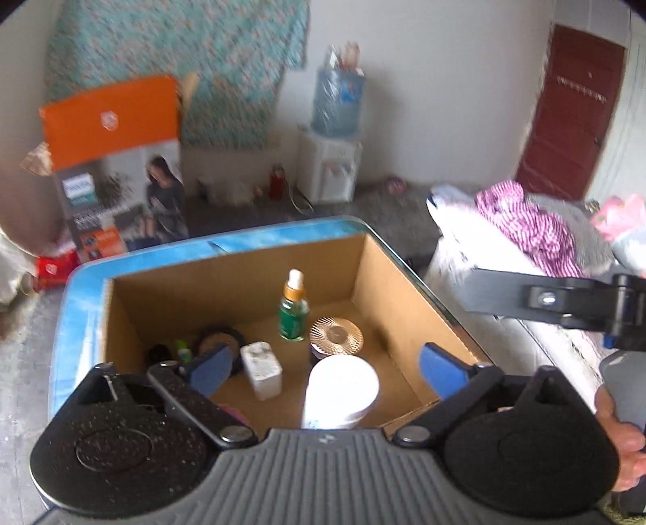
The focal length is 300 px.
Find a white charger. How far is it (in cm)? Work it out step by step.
Position in the image: (261, 370)
Endpoints: (247, 376), (280, 363)
Span in the image = √((280 - 247)² + (376 - 363)²) = 35 px
Real span ≈ 3.5 cm
Depth = focal length · real span / span in the image = 300 · 3.5 / 35 = 30.0 cm
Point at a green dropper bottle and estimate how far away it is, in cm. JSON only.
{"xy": [294, 312], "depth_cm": 33.8}
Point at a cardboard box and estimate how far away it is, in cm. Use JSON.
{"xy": [388, 283], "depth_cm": 34.5}
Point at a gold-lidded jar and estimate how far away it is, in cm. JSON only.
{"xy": [337, 337], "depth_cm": 32.7}
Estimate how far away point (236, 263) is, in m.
0.322
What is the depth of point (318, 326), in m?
0.335
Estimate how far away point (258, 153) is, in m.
1.563
